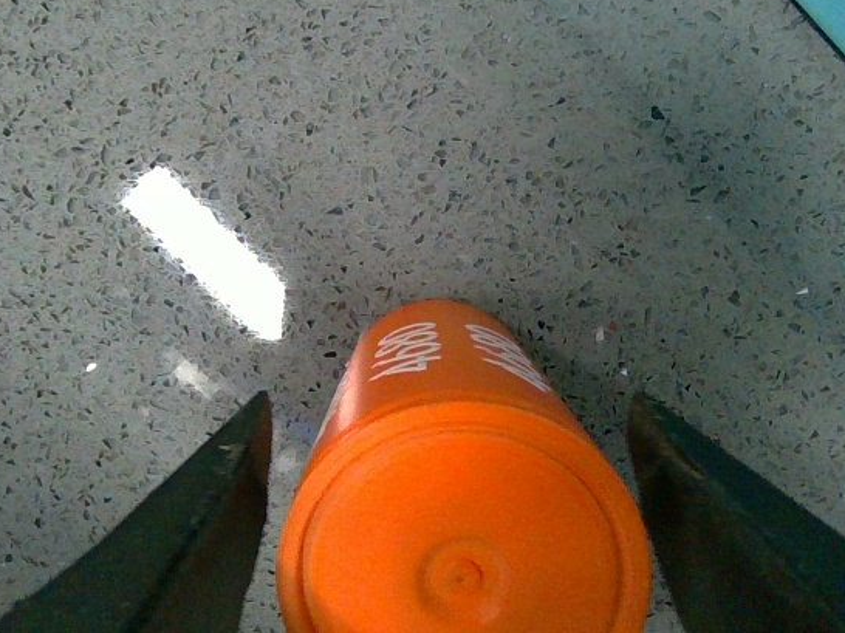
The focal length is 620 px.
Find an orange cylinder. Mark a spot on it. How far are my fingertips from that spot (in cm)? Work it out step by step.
Where the fingertips would meet: pixel (436, 407), depth ≈ 10.0 cm
Orange cylinder: pixel (465, 511), depth ≈ 7.1 cm
Forward = object depth − fingertip depth = 7.1 − 10.0 = -2.9 cm
Right of the fingertips ≈ 0.1 cm
Down from the fingertips ≈ 0.6 cm
Distance = √(forward² + right² + down²) = √((-2.9)² + 0.1² + 0.6²) = 3.0 cm
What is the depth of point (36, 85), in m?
0.147
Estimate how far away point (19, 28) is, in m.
0.146
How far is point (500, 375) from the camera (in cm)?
8.5
